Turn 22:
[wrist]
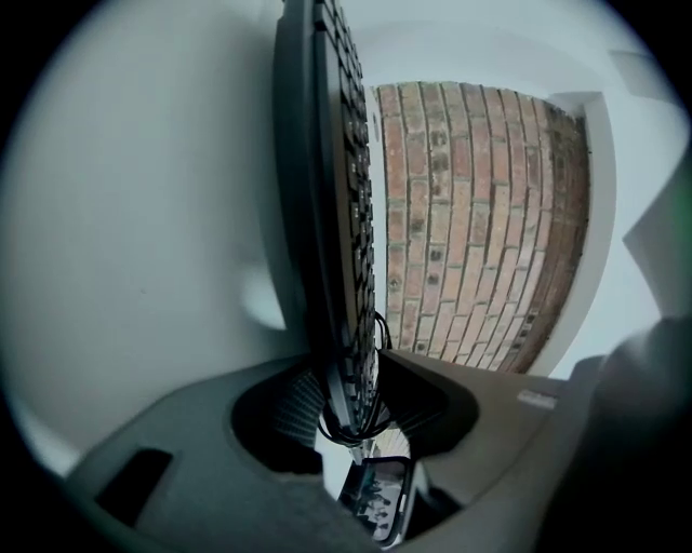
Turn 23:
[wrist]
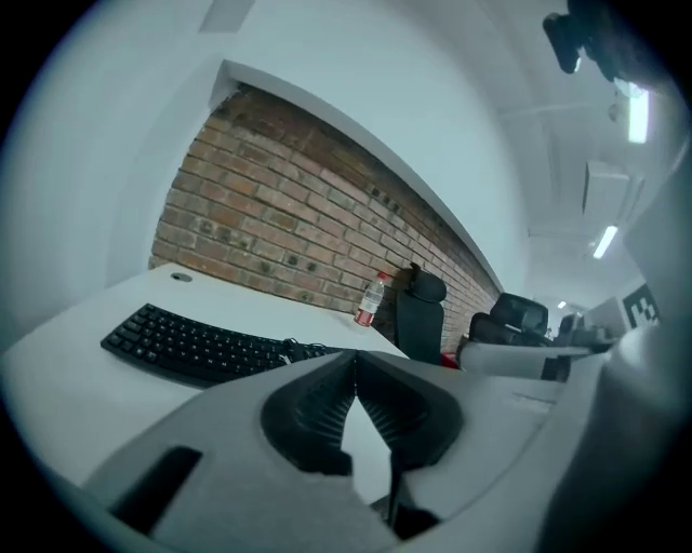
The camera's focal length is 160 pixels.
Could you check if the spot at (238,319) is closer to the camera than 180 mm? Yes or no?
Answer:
no
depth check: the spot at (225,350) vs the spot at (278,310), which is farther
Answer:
the spot at (278,310)
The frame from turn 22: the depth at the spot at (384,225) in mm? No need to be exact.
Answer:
roughly 460 mm
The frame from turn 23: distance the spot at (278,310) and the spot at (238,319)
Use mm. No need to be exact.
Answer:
roughly 154 mm
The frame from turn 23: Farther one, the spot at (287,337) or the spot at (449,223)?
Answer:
the spot at (449,223)
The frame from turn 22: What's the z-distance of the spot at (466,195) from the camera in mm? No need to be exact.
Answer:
roughly 374 mm
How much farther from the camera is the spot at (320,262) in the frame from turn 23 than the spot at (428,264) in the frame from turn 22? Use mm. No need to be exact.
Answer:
186 mm
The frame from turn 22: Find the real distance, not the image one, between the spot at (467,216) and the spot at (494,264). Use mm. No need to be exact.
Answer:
roughly 180 mm
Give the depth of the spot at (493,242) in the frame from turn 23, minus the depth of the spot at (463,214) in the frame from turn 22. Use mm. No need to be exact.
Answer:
777 mm
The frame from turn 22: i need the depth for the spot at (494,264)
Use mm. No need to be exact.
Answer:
roughly 415 mm
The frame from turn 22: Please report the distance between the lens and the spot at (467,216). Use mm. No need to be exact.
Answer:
roughly 395 mm
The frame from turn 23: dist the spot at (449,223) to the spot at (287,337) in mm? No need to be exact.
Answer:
roughly 1087 mm
